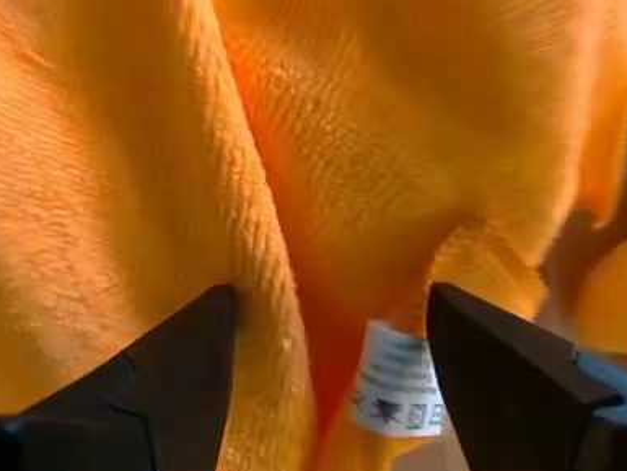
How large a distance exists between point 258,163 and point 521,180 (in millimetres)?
50

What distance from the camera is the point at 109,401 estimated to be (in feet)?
0.197

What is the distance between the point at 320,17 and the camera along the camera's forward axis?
101 mm

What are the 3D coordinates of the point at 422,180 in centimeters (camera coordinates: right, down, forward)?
(2.1, -1.1, 10.3)

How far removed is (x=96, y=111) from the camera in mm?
102

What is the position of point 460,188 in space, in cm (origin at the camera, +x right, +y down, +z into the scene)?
(2.8, -0.9, 10.3)

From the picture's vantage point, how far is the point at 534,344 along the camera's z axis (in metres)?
0.079

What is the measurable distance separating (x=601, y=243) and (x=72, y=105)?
0.179 meters

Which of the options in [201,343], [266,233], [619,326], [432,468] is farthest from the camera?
[432,468]

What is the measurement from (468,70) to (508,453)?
64 mm

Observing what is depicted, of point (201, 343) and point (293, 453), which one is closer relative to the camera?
point (201, 343)

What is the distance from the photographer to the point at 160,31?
3.76 inches

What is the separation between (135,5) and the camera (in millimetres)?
96

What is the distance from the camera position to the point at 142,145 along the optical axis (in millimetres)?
103

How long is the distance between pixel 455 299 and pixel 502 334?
1.7cm

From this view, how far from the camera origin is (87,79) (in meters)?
0.101

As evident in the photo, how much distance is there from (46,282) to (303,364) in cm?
5.3

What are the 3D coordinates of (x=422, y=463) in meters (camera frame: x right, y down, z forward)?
(0.040, 0.085, 0.202)

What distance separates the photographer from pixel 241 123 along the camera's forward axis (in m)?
0.098

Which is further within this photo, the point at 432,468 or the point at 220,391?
the point at 432,468

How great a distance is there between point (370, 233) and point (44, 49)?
7.4 cm

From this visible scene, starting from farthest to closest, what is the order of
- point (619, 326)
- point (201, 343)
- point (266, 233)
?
1. point (619, 326)
2. point (266, 233)
3. point (201, 343)

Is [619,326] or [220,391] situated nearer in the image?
[220,391]
